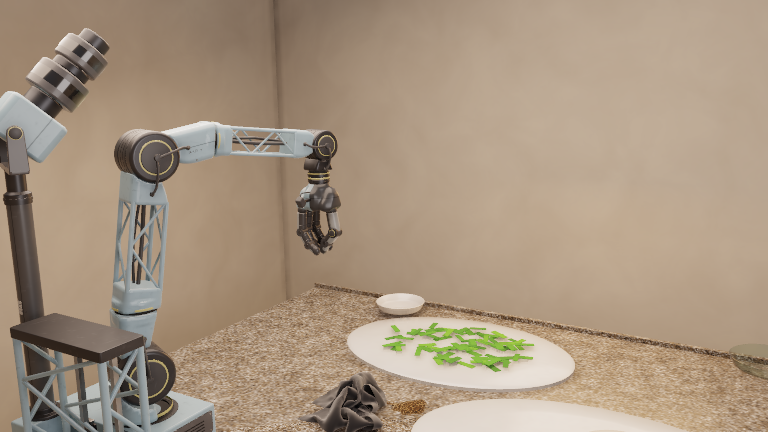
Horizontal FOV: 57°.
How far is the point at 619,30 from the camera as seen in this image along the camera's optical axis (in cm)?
344.6

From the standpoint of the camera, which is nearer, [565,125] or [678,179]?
[678,179]

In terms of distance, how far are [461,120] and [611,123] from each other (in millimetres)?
813

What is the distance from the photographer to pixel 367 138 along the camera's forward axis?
14.058 ft

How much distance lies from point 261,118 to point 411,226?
116.6cm

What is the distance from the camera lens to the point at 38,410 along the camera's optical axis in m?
1.661

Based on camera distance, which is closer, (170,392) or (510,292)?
(170,392)

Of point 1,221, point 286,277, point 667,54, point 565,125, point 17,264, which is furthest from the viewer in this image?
point 286,277

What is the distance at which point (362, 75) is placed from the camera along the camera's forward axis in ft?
13.856

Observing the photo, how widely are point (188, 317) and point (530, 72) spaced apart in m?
2.324

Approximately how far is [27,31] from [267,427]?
206.7 cm

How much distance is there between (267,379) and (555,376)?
1020 millimetres

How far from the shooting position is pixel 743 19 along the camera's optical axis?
317.3 cm

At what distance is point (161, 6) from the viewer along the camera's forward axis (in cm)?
370.4

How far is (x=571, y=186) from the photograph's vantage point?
3705mm

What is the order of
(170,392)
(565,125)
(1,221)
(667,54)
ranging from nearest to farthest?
(170,392) < (1,221) < (667,54) < (565,125)

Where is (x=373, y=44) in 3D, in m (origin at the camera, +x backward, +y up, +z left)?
(-4.148, 0.996, 0.061)

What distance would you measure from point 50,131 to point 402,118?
2.750 meters

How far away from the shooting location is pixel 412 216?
4224mm

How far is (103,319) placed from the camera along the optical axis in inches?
140.49

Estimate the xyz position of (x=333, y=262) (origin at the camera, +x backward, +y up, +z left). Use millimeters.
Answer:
(-4585, -298, 324)

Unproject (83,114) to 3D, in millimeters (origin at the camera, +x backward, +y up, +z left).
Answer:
(-3365, 478, 1416)
